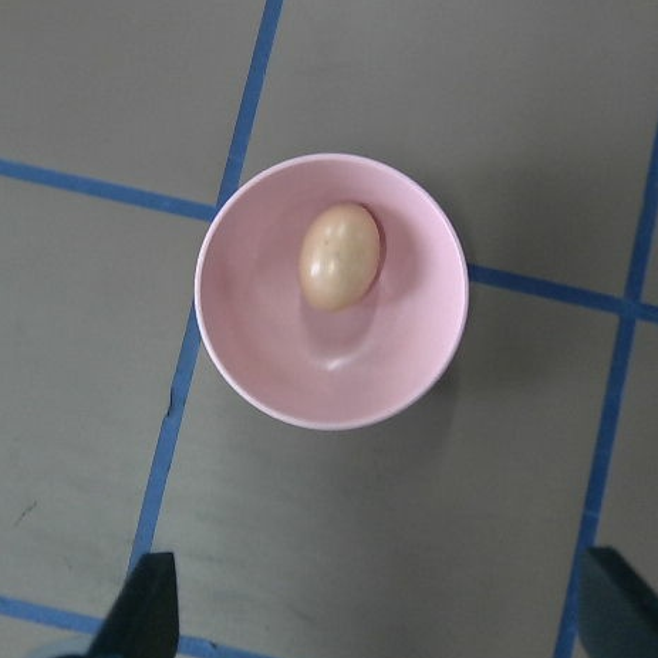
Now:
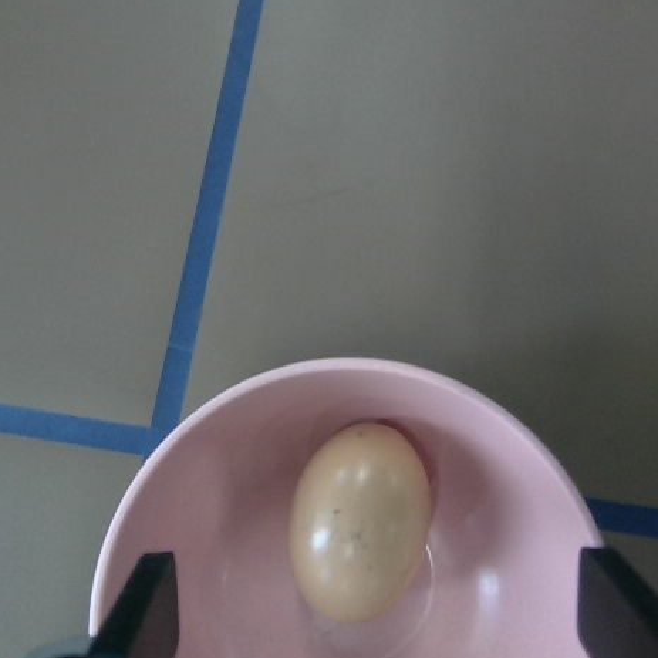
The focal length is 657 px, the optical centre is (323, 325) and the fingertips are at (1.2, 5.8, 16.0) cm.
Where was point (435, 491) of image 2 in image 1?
[384, 250]
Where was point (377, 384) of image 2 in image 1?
[354, 174]
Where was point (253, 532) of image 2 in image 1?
[276, 269]
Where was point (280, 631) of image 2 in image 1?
[289, 325]
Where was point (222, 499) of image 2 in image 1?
[260, 243]
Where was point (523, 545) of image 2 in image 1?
[430, 281]
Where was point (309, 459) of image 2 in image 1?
[311, 222]
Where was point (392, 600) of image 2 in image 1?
[356, 305]
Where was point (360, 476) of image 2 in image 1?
[340, 230]
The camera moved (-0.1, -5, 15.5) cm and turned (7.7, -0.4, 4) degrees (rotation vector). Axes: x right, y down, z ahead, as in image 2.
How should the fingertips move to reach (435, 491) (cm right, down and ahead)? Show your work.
Same point in image 1: (384, 250)
Lens distortion: small
Without the rotation = (384, 250) rotated by (-7.7, 0.4, -4) degrees = (386, 334)
Parallax in y = 334 − 491 = -157 px
Pixels from centre = 334 − 325 = 9 px
Depth = (focal length × move down − pixels from centre × move ahead) / parallax = (657 × (-5) − 9 × 15.5) / (-157) = (-3285 − 139.5) / (-157) = -3424.5 / (-157) = 21.8 cm
Right of the camera = (x − centre x) × depth / focal length = (435 − 323) × 21.8 / 657 = 3.7 cm
Down from the camera = (y − centre y) × depth / focal length = (491 − 325) × 21.8 / 657 = 5.5 cm
From the fingertips = (right, down, depth) − fingertips = (3.7, 5.5, 21.8) − (1.2, 5.8, 16.0) = (2.5, -0.3, 5.8) cm
Between the fingers? no
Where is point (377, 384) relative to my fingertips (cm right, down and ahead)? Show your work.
Same point in image 1: (354, 174)
Lens distortion: small
Without the rotation = (354, 174) rotated by (-7.7, 0.4, -4) degrees = (351, 263)
Parallax in y = 263 − 384 = -121 px
Pixels from centre = 263 − 325 = -62 px
Depth = (focal length × move down − pixels from centre × move ahead) / parallax = (657 × (-5) − (-62) × 15.5) / (-121) = (-3285 − (-961)) / (-121) = -2324 / (-121) = 19.2 cm
Right of the camera = (x − centre x) × depth / focal length = (377 − 323) × 19.2 / 657 = 1.6 cm
Down from the camera = (y − centre y) × depth / focal length = (384 − 325) × 19.2 / 657 = 1.7 cm
From the fingertips = (right, down, depth) − fingertips = (1.6, 1.7, 19.2) − (1.2, 5.8, 16.0) = (0.4, -4.1, 3.2) cm
Between the fingers? no
